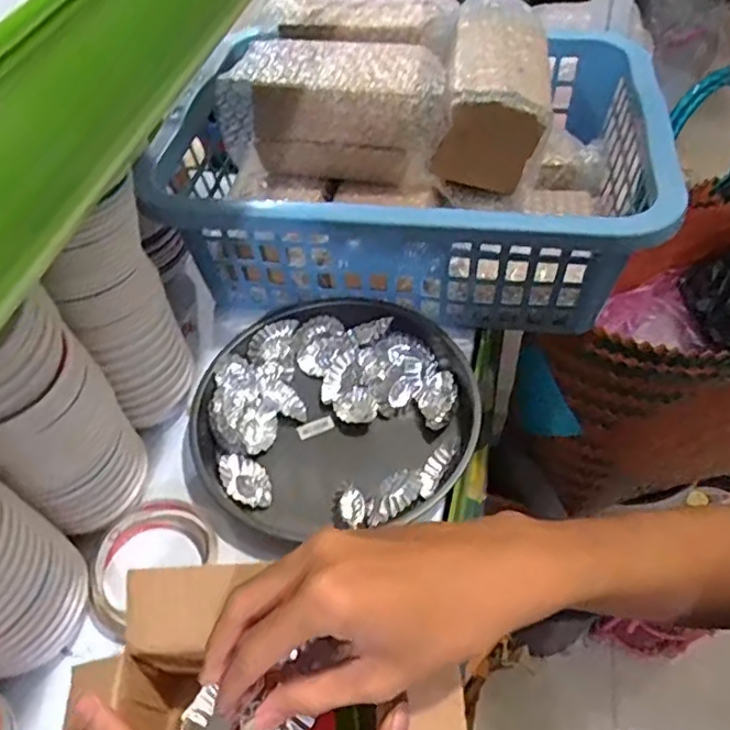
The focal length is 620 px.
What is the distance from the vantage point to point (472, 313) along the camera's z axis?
1.767 feet

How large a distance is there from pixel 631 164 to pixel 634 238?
14.6 centimetres

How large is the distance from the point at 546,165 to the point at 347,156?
0.20 meters

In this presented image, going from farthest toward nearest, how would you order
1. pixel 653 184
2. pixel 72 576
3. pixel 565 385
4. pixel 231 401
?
pixel 565 385, pixel 231 401, pixel 653 184, pixel 72 576

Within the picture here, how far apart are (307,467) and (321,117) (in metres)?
0.28

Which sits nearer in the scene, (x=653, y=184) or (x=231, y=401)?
(x=653, y=184)

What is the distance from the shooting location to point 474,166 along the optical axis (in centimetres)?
52.8

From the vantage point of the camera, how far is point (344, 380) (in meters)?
0.52

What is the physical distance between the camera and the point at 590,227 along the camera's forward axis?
0.42 meters

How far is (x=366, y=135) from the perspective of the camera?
507 millimetres

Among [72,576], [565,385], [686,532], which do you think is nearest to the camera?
[686,532]

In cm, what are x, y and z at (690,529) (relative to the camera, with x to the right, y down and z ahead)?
(18.0, 9.1, 34.5)

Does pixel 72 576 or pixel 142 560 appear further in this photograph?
pixel 142 560

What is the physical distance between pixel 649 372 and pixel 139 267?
438mm

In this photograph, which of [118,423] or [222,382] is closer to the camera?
[118,423]

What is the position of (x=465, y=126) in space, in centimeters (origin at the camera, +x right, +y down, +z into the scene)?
(8.0, -19.0, 49.9)

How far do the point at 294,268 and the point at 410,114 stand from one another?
0.15 meters

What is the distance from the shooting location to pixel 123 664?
32.3cm

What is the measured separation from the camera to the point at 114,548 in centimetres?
44.2

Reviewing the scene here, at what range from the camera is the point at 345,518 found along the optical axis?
1.462ft

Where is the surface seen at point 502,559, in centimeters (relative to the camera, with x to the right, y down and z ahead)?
(6.0, 8.5, 27.2)

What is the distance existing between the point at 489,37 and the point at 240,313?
32.4 centimetres

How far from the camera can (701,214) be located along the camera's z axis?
2.366 ft
